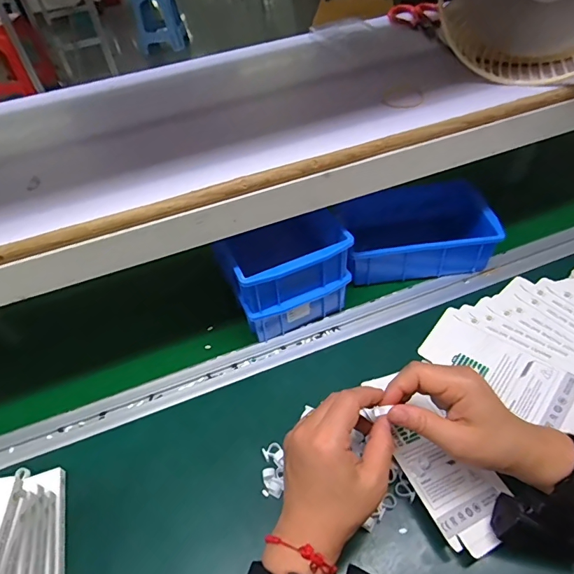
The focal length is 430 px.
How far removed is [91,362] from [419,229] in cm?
51.1

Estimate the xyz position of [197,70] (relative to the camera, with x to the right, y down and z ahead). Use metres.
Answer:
(-0.120, -0.289, 0.572)

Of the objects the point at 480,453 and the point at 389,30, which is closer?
the point at 480,453

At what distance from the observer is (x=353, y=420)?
31.9cm

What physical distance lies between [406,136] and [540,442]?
11.14 inches

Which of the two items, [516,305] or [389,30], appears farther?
[389,30]

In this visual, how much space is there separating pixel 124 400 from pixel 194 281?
0.729 feet

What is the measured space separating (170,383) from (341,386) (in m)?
0.200

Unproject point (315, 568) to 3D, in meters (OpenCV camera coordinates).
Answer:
(0.019, 0.191, 0.291)

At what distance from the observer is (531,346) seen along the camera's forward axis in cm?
46.4

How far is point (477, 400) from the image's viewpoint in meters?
0.332

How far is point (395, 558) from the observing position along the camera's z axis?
14.34 inches

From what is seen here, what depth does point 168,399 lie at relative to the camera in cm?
48.5

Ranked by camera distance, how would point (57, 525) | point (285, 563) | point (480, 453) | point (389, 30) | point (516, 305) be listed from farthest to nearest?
1. point (389, 30)
2. point (516, 305)
3. point (57, 525)
4. point (480, 453)
5. point (285, 563)

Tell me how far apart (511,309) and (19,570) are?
0.529m

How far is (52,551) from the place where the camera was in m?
0.366

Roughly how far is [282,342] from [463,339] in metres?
0.211

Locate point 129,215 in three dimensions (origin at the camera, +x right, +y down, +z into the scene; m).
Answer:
(-0.128, -0.058, 0.349)

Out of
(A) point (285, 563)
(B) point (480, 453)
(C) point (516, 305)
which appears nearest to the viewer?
(A) point (285, 563)

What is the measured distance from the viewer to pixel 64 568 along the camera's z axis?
0.374 metres

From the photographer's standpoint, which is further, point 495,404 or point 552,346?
point 552,346

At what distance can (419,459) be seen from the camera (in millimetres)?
391

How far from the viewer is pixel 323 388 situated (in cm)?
48.0
